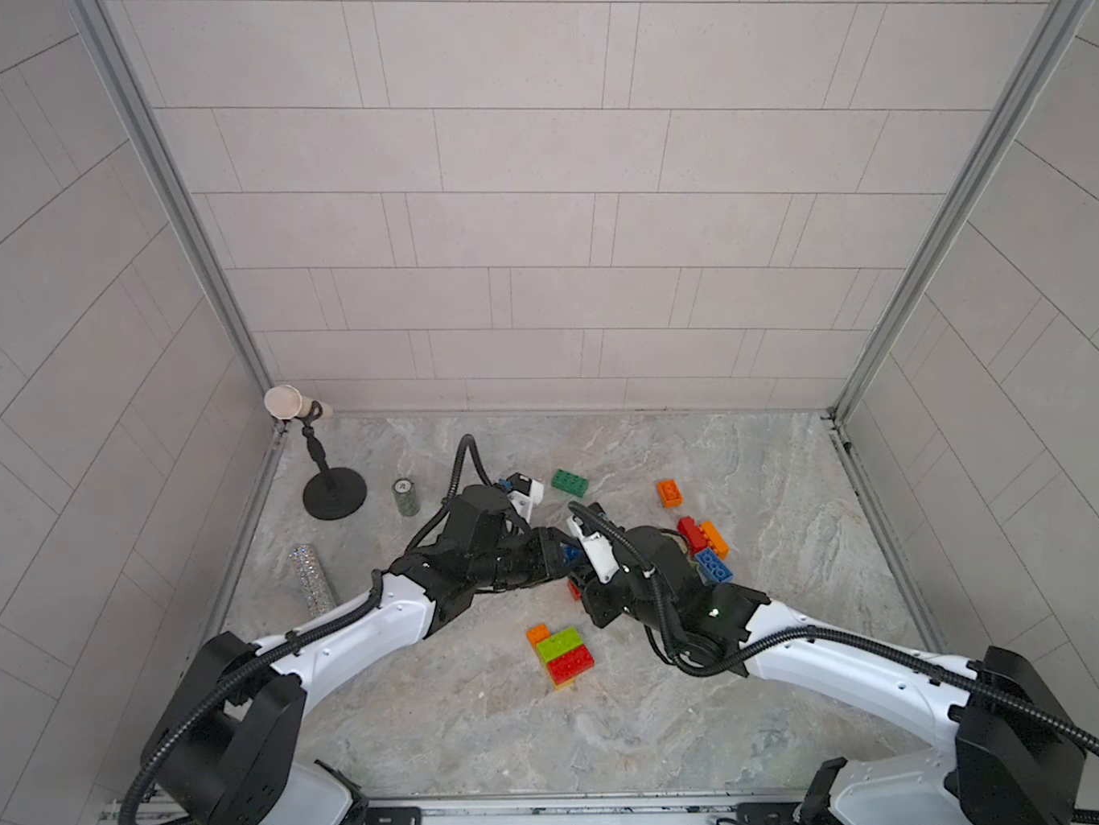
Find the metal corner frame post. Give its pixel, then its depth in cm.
(1059, 21), 71.9 cm
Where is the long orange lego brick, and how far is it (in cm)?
(716, 538), 100.4 cm
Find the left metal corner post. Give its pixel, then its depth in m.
(97, 17), 0.717 m
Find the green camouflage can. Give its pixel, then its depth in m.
(405, 488), 1.007 m
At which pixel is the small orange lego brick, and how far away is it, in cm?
(671, 497), 106.4 cm
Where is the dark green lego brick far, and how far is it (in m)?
(569, 481), 1.087 m
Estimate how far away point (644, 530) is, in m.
0.642
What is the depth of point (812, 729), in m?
0.826
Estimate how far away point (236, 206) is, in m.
0.911
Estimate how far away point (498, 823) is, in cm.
75.9
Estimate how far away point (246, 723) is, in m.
0.420
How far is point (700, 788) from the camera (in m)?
0.786
